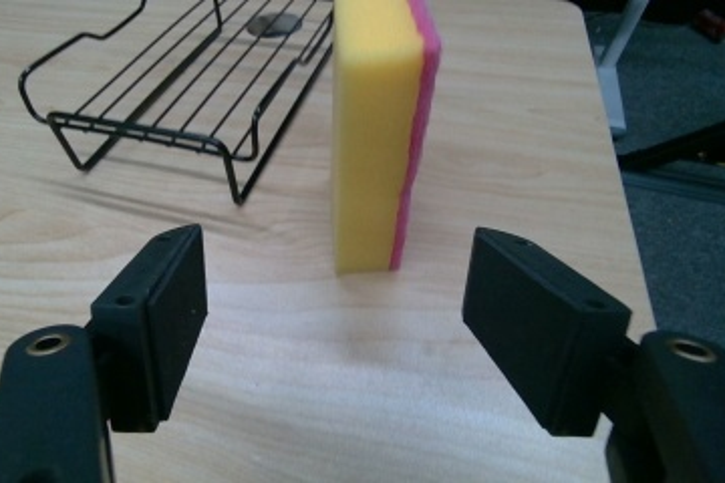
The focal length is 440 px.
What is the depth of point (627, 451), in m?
0.06
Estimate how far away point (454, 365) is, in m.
0.18
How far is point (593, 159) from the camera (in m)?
0.25
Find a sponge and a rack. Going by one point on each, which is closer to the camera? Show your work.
Sponge: pixel (387, 37), depth ≈ 12.8 cm
Rack: pixel (206, 93), depth ≈ 32.1 cm
Compare the depths: 12.8 < 32.1
Answer: sponge
